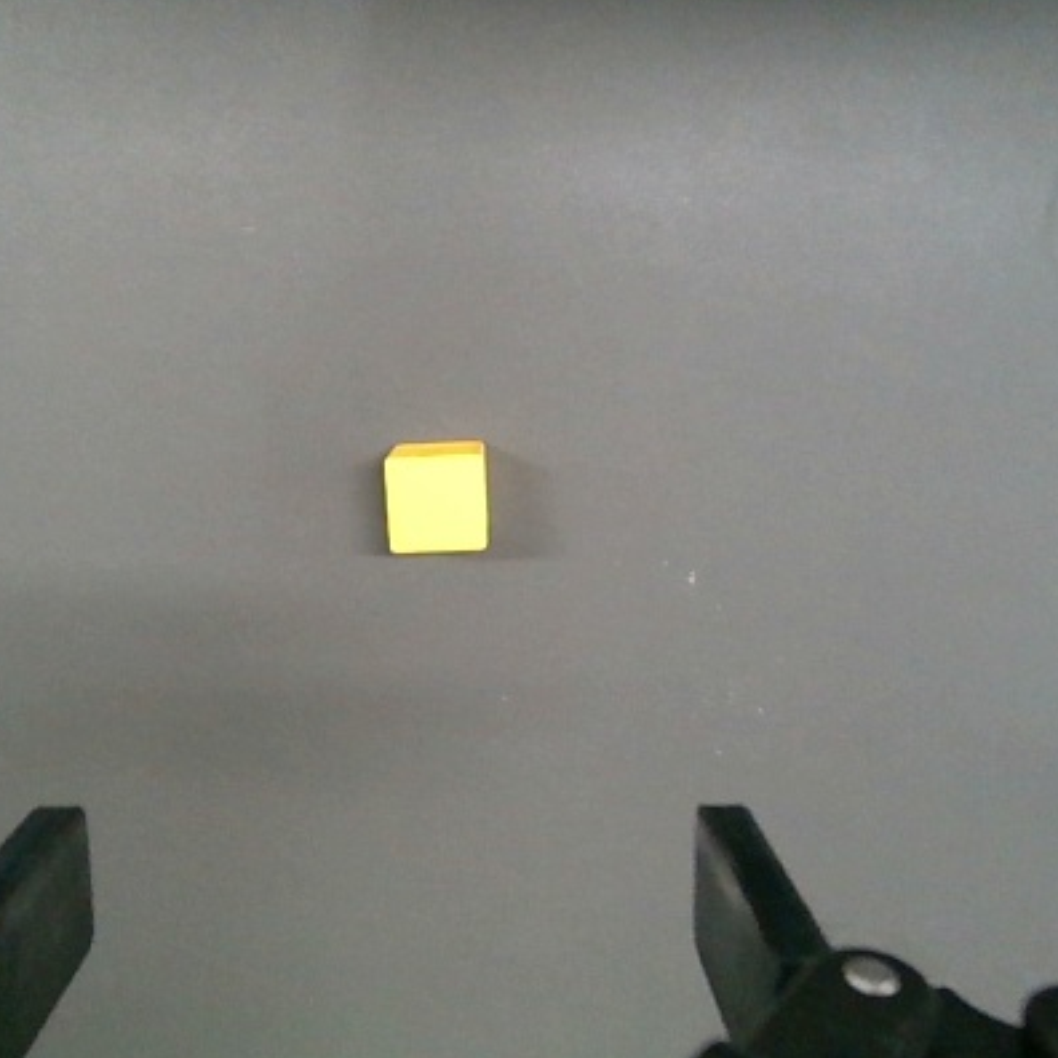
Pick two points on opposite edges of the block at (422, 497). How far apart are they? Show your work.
Physical size ≈ 5.0 cm
Opposite edges: (385, 499), (484, 495)
Size in pixels = √((484 - 385)² + (499 - 495)²) = 99 px
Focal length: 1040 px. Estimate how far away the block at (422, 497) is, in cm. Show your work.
Distance from the camera = focal length · physical size / size in pixels = 1040 · 5.0 / 99 = 52.5 cm
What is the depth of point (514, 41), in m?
0.538
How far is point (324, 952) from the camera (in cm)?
62.9
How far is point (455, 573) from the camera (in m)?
0.586
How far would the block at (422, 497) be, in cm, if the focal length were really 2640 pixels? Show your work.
Distance from the camera = focal length · physical size / size in pixels = 2640 · 5.0 / 99 = 133.3 cm
